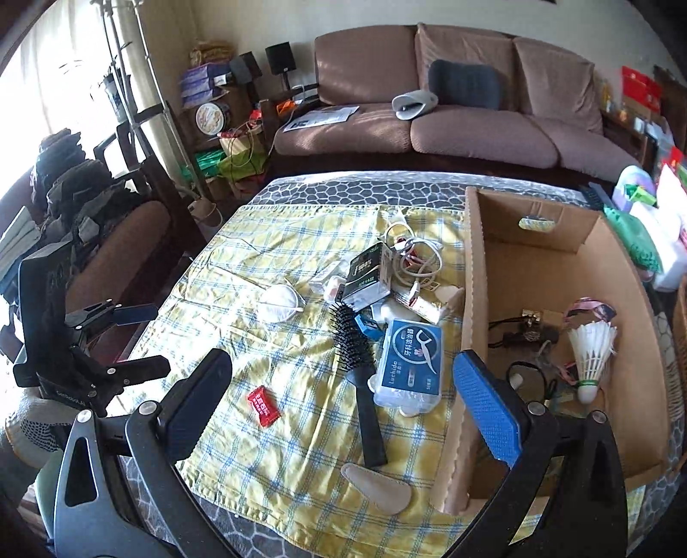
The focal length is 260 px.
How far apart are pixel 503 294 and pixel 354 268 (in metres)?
0.20

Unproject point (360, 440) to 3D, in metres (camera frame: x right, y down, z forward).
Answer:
(0.018, 0.157, 0.219)

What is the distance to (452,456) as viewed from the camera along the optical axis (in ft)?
0.44

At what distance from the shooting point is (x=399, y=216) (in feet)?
1.33

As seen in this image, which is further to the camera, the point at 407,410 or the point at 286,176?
the point at 286,176

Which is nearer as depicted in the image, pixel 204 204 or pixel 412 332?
pixel 412 332

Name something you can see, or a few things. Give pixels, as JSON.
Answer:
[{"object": "window", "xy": [64, 64]}]

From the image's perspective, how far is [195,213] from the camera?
43.33 inches

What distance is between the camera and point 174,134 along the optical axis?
0.98 metres

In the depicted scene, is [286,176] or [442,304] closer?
[442,304]

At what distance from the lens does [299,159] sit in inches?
43.73

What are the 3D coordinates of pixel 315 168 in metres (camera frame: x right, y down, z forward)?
(-0.116, -0.486, 1.121)

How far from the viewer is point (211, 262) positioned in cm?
45.5

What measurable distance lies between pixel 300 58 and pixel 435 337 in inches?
74.29

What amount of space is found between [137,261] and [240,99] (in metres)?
1.37

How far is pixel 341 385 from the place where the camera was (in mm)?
265

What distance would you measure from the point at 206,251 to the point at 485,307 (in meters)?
0.49

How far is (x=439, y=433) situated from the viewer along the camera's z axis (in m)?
0.21
